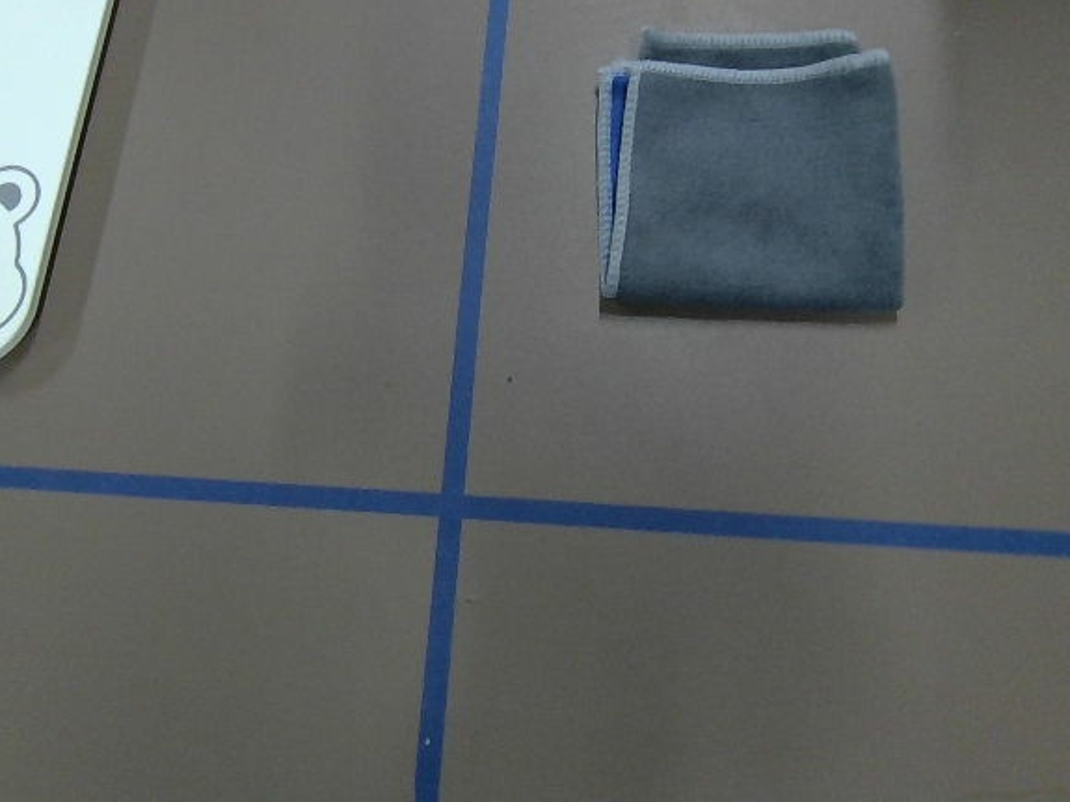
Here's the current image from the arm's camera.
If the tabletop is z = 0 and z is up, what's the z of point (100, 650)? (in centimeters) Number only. 0.0
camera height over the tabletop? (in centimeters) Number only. 36.4
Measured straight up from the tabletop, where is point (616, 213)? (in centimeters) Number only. 1.7
